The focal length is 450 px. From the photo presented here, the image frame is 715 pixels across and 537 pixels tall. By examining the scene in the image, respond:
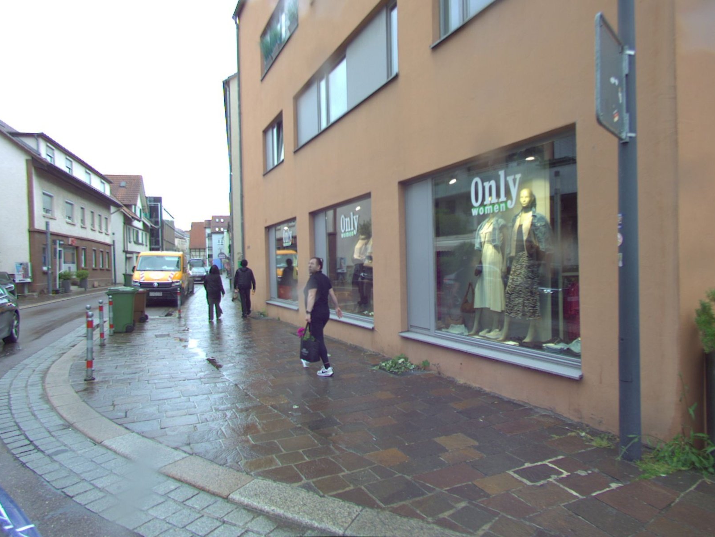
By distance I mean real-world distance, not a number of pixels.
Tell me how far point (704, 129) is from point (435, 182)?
125 inches

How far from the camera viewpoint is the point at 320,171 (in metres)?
9.42

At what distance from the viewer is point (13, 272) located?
23.0 m

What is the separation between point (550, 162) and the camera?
5.39 metres

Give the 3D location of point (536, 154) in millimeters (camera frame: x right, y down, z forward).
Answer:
(2147, -1330, 5436)

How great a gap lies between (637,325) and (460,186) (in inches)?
139

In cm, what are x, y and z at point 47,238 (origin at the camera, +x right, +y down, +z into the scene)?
(-1699, -159, 2388)

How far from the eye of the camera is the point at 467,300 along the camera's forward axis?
24.1 feet

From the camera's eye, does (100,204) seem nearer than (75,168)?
No

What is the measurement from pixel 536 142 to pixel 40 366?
7889 millimetres

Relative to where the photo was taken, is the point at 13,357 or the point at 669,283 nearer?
the point at 669,283

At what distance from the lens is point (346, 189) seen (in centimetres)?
835

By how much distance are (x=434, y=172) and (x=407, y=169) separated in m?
0.52

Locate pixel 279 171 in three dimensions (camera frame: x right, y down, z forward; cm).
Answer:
(-210, -255, 1203)

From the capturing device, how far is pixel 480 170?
5.72 metres

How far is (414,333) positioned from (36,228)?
24983 mm

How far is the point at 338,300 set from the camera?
6260mm

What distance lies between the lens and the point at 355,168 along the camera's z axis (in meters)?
7.95

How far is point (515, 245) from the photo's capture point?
542 cm

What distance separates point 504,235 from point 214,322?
31.6ft

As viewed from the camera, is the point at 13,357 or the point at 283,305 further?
the point at 283,305

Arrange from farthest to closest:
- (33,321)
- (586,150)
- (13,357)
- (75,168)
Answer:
(75,168) > (33,321) > (13,357) > (586,150)

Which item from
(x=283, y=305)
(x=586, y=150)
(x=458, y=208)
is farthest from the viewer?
(x=283, y=305)
